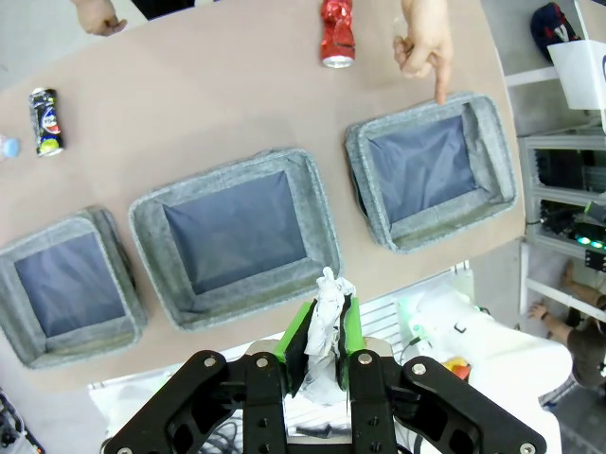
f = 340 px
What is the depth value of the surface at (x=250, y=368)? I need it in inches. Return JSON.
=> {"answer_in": 4.1}
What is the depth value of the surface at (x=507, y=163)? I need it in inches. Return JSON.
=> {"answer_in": 21.9}
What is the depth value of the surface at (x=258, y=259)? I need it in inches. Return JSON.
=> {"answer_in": 22.8}
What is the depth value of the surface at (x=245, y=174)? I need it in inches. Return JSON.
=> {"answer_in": 21.2}
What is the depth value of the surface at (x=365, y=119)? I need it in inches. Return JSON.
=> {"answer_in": 22.6}
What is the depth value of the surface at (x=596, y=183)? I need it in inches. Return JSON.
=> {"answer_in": 60.0}
